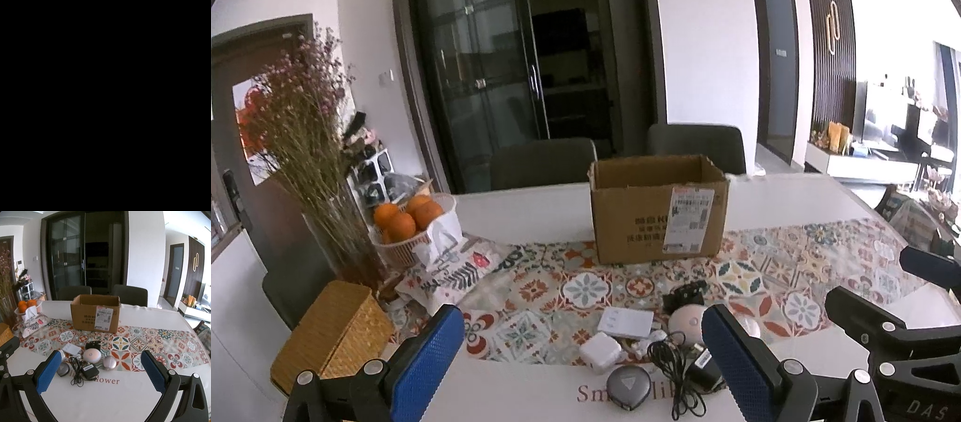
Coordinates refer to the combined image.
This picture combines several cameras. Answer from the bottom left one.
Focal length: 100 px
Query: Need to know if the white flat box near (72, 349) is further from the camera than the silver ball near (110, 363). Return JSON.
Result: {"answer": true}
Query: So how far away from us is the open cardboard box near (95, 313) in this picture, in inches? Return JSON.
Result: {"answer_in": 18.2}
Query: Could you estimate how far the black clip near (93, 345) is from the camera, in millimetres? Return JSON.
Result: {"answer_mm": 410}
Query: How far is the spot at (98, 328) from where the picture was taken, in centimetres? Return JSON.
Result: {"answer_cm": 50.6}
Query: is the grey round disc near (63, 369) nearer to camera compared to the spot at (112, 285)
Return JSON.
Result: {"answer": true}
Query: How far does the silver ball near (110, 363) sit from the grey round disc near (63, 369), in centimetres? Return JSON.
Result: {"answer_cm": 17.3}
